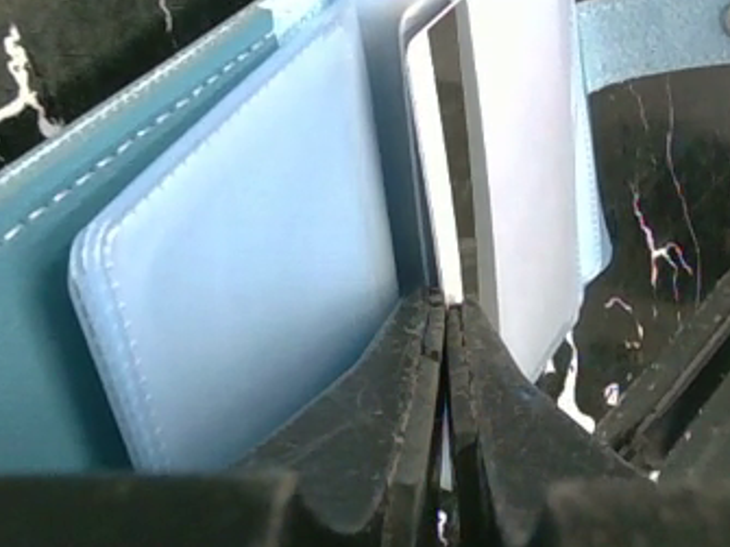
**How far off is point (713, 186) from whoever took this picture? No need to be exact.**
approx. 27 centimetres

**how far is it point (142, 127) to point (73, 386)
No need to be exact.**
approx. 3 centimetres

**Is point (73, 386) or is point (473, 258) the farther one from the camera?**
point (473, 258)

